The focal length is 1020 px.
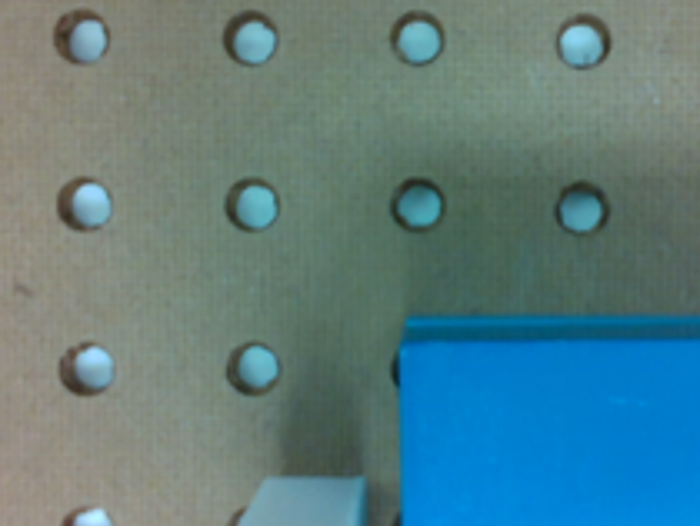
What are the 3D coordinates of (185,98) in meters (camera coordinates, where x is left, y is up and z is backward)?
(0.024, 0.025, -0.154)

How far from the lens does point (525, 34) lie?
5.90 inches

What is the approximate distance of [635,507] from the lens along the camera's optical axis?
122 mm

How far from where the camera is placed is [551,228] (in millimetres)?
151

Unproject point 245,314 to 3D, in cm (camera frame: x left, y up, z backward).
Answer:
(1.6, -0.8, -15.5)

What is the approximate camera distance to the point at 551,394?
122 millimetres

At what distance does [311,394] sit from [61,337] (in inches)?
1.50

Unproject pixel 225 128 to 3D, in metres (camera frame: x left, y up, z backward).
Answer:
(0.019, 0.020, -0.153)

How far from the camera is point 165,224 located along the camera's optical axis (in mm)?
155

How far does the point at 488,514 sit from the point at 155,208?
0.221ft

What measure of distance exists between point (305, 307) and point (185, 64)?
40 millimetres

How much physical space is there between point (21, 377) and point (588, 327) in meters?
0.084

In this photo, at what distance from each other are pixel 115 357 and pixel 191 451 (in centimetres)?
1.8

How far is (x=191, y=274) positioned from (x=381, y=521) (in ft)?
0.153

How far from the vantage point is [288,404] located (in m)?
0.155

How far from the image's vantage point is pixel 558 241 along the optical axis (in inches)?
5.94

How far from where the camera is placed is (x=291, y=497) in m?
0.143

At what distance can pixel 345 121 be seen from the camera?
0.499 ft
